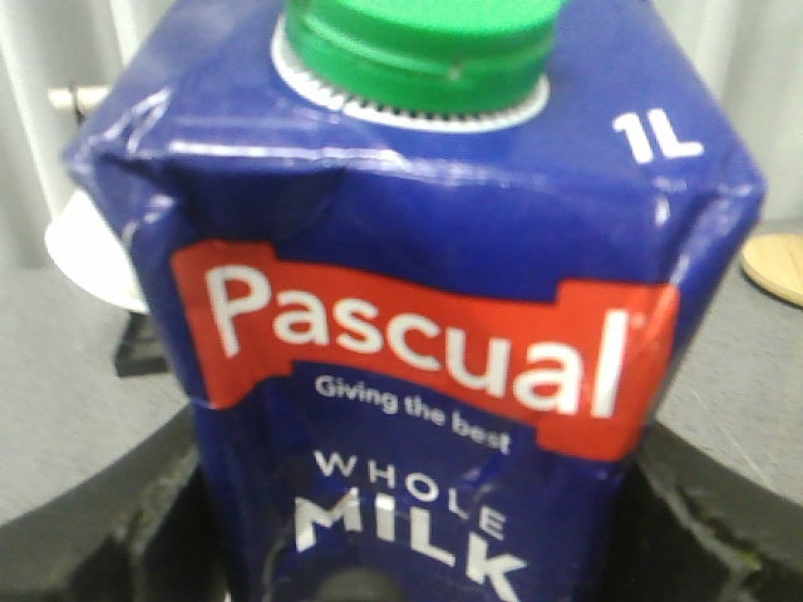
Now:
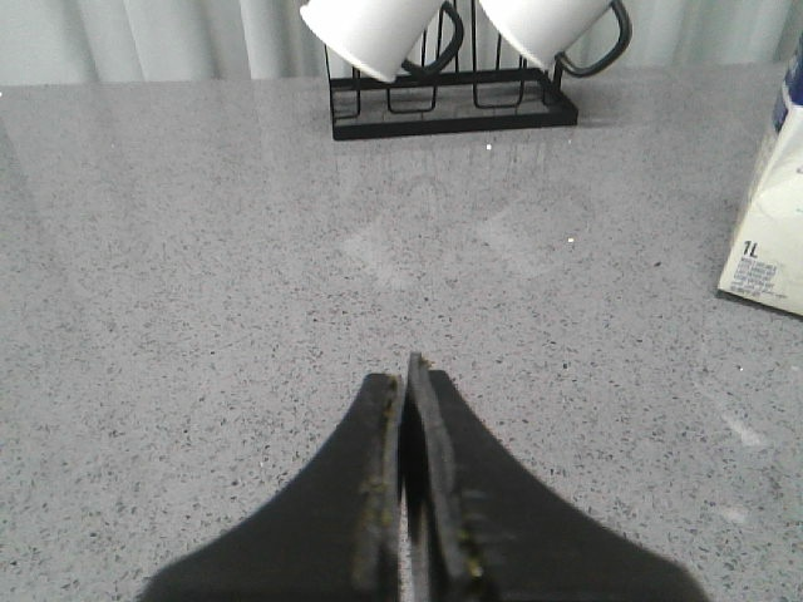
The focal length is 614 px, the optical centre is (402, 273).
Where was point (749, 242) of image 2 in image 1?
out of view
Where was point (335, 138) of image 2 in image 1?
[118, 375]
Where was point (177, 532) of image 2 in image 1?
out of view
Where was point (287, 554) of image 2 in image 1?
on the gripper
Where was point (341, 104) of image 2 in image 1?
hidden
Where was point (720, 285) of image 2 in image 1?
out of view
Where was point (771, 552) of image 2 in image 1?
out of view
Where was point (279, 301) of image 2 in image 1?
out of view
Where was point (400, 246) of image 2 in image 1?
out of view
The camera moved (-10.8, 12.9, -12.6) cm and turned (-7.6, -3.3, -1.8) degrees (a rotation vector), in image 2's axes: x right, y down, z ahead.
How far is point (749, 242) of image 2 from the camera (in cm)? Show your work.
Match in image 1: out of view, so can't triangulate
Depth ≈ 33.6 cm
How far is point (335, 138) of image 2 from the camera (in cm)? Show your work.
Match in image 1: (118, 375)
Lens distortion: small
Corrected for the turn = (118, 375) rotated by (7.6, 3.3, 1.8) degrees = (161, 283)
Shift in x = 161 − 335 = -174 px
Pixels from centre = 161 − 402 = -241 px
Depth = (focal length × move right − pixels from centre × move ahead) ÷ shift = (614 × (-10.8) − (-241) × (-12.6)) ÷ (-174) = (-6631.2 − 3036.6) ÷ (-174) = -9667.8 ÷ (-174) = 55.6 cm
